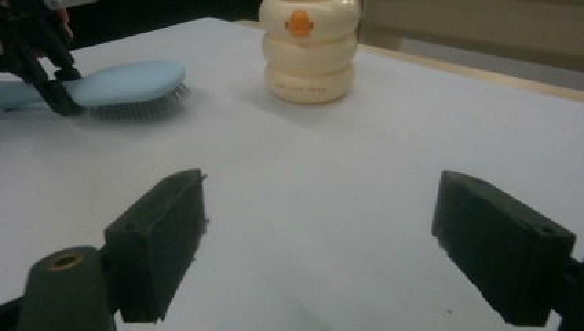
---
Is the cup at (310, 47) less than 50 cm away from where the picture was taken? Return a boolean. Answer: True
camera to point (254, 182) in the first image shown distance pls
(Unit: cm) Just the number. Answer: 23.2
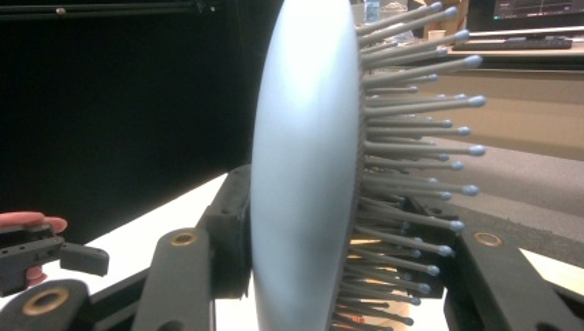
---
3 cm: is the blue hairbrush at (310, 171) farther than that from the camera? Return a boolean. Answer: True
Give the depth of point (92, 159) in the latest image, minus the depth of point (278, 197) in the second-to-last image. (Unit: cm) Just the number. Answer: 92.2
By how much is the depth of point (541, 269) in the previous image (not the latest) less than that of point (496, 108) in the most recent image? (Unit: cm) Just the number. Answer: 128.5
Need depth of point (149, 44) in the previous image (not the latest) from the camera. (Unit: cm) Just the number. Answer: 51.4
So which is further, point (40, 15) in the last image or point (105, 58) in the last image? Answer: point (105, 58) in the last image
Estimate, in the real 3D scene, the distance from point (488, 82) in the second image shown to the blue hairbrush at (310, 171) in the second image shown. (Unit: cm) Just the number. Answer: 159.0
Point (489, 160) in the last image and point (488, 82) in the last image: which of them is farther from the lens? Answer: point (489, 160) in the last image
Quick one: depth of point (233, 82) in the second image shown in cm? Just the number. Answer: 152.8
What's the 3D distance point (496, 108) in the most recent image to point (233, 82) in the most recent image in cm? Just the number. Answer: 125.2
